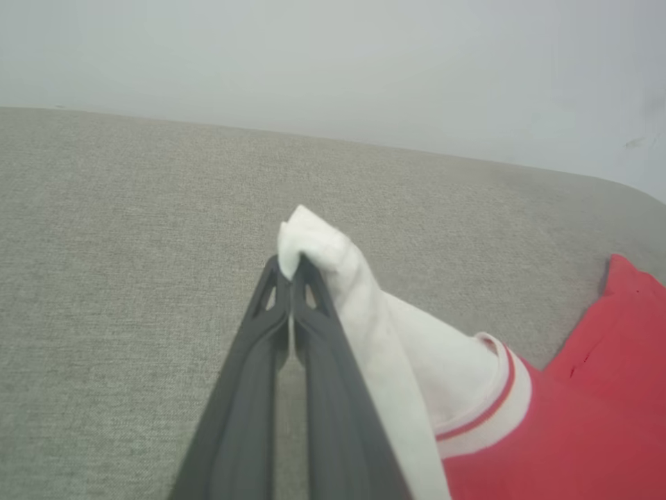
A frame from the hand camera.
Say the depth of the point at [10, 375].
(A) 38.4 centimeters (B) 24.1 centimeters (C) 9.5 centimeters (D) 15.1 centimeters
D

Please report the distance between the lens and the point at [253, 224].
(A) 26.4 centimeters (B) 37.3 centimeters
A

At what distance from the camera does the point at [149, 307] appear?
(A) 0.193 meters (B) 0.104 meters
A

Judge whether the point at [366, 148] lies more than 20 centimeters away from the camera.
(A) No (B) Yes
B

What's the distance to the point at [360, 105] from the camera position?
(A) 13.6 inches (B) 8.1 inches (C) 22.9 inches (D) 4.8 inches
C

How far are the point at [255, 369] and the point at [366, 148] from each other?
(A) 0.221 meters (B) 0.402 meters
B

